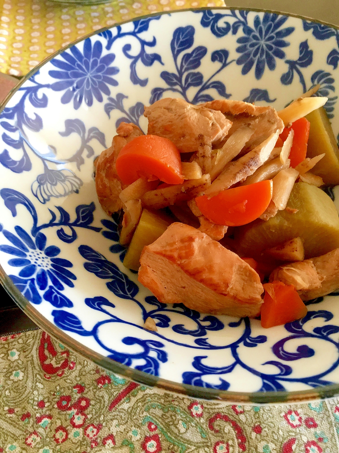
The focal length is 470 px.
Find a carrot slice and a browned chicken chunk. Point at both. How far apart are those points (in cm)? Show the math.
Carrot slice: pixel (236, 203), depth ≈ 19.7 cm
Browned chicken chunk: pixel (199, 274), depth ≈ 18.5 cm
Difference across the image ≈ 3.3 cm
Depth difference = 19.7 - 18.5 = 1.2 cm
Distance = sqrt(difference across the image^2 + depth difference^2) = sqrt(3.3^2 + 1.2^2) = 3.5 cm
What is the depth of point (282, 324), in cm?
19.1
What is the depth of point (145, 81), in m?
0.255
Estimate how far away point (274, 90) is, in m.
0.258
